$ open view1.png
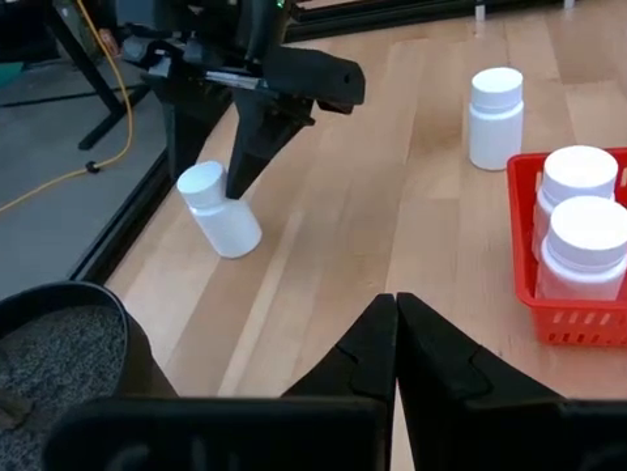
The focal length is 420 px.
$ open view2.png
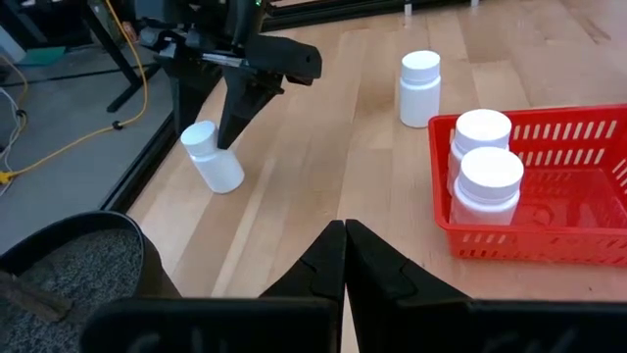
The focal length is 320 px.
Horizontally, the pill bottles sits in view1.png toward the right.
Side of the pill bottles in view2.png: right.
